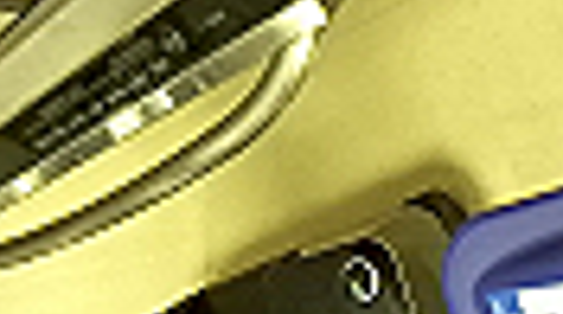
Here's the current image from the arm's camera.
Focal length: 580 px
What is the depth value of pixel [355, 195] in cm?
103.8 centimetres
Please determine whether pixel [323, 310] is closer to the camera than the steel door @ [169, 41]. Reply YES or NO.
NO
Estimate the distance between the camera and pixel [214, 233]. Give it in cm.
128.0 centimetres
